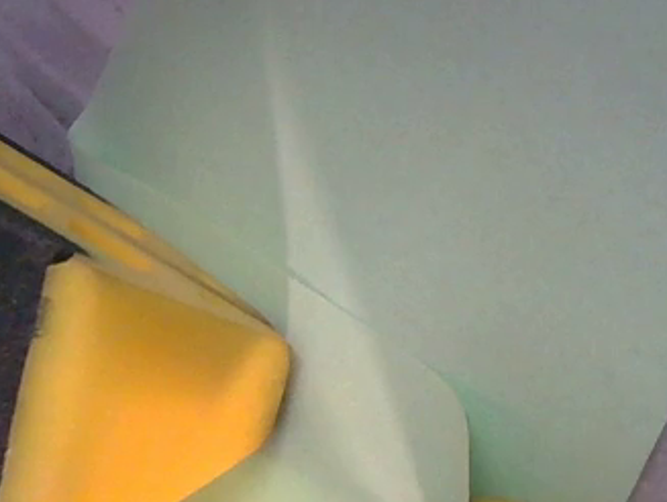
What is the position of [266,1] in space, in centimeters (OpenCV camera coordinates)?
(-0.9, -3.6, 11.6)

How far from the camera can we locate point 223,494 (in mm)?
114

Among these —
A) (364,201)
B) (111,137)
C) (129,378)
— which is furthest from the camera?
(111,137)

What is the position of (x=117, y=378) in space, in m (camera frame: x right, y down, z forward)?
(-0.021, 0.013, 0.083)

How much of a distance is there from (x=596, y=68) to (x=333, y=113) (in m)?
0.036

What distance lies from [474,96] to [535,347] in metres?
0.032

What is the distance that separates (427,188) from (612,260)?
0.025m

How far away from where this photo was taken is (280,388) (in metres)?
0.107

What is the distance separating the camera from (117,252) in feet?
0.304

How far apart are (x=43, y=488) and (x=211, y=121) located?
0.058 m

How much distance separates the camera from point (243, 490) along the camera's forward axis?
0.112m

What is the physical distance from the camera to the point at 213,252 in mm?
118

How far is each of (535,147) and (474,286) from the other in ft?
0.061

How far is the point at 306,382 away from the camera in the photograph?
0.108 m

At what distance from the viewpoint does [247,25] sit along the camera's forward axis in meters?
0.117

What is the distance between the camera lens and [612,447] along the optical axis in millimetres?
87

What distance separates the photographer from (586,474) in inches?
3.49

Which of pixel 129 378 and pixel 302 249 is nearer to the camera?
pixel 129 378

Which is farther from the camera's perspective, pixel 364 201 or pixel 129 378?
pixel 364 201

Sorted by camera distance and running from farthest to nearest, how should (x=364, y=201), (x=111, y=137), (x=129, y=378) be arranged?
1. (x=111, y=137)
2. (x=364, y=201)
3. (x=129, y=378)

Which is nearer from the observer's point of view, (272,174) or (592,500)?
(592,500)

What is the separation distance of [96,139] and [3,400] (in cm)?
6.2

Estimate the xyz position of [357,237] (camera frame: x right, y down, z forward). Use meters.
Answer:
(0.003, -0.002, 0.106)
